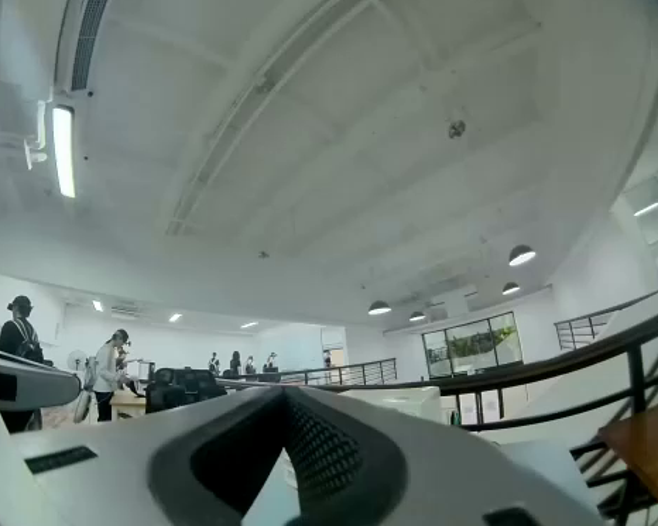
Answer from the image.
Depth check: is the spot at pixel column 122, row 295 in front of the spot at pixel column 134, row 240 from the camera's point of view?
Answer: yes
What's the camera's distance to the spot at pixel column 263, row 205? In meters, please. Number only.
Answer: 3.10
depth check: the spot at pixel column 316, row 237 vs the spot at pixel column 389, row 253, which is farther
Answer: spot at pixel column 389, row 253
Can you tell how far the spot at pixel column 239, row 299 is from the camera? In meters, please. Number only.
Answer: 3.41
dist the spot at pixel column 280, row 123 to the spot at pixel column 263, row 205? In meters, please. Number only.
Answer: 1.28
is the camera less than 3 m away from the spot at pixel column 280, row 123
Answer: yes
